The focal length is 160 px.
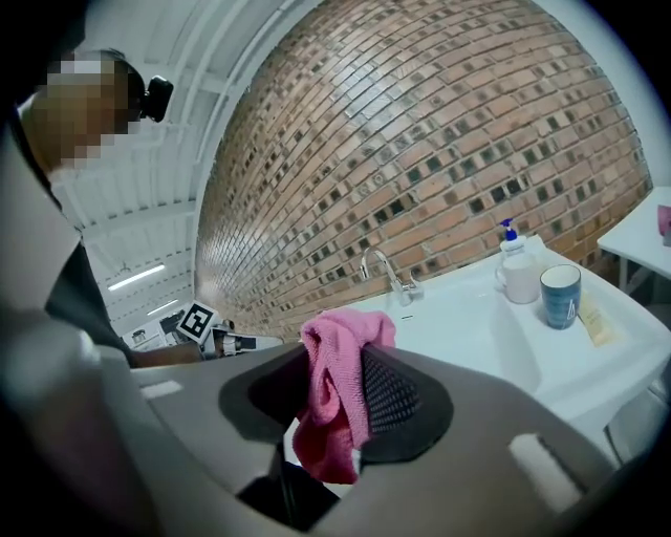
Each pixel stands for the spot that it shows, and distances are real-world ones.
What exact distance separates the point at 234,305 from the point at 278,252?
1.514 m

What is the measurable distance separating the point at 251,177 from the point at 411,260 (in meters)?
1.070

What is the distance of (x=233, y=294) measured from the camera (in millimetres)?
1759

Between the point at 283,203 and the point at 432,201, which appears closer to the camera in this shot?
the point at 432,201

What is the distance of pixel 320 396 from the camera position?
90 mm

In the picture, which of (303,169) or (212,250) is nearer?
(303,169)

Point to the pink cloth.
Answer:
(339, 389)

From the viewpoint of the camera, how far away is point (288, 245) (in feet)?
2.940

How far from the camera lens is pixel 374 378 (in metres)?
0.083

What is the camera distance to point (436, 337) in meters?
0.440

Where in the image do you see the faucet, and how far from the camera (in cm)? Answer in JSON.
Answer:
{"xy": [402, 293], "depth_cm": 54.5}

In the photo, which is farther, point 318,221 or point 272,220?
point 272,220

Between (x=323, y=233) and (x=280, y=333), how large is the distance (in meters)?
1.099

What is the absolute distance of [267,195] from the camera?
2.814 feet

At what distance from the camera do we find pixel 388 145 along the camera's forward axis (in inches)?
18.31

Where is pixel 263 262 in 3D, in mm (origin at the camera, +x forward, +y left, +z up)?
(1103, 542, 24)

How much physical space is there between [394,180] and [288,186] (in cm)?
53.1

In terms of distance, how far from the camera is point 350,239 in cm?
67.4

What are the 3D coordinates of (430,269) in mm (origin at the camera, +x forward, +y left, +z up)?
(535, -341, -11)
